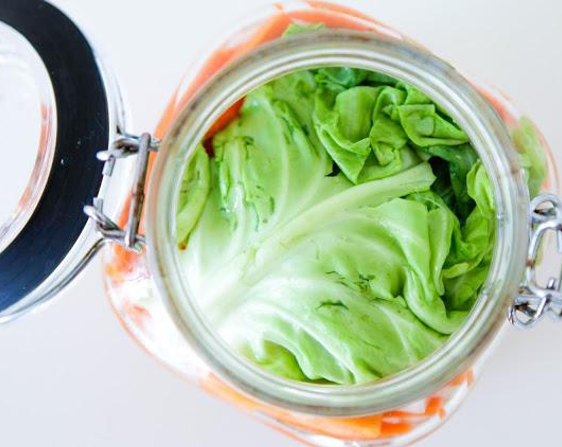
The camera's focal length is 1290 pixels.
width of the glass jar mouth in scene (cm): 9.8
